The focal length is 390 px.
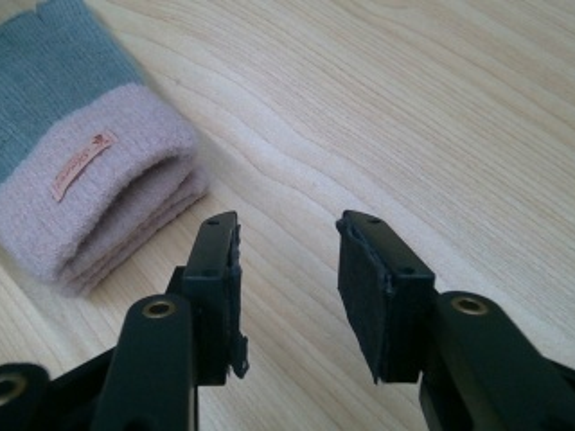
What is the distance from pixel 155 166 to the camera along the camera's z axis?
5.87 inches

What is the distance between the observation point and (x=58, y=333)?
0.501 ft

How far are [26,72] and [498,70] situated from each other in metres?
0.243

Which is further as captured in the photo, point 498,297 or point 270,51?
point 270,51

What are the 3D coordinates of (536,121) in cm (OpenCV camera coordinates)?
(11.7, -4.5, 19.3)

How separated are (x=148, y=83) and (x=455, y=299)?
185mm

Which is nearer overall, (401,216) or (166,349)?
(166,349)

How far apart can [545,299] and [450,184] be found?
58mm

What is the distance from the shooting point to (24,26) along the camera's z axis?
20.4 cm

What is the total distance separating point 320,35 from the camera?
21.3 cm

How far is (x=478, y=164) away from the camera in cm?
18.4

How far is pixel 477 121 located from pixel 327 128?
0.232 feet

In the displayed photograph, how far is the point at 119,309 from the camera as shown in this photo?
15.7cm

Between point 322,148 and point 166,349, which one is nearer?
point 166,349

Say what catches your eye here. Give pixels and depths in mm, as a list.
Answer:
- glove [45,142]: 149 mm

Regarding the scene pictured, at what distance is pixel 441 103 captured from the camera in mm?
197

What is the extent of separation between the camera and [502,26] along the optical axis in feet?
0.707

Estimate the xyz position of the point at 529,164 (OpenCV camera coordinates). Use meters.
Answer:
(0.109, -0.023, 0.184)
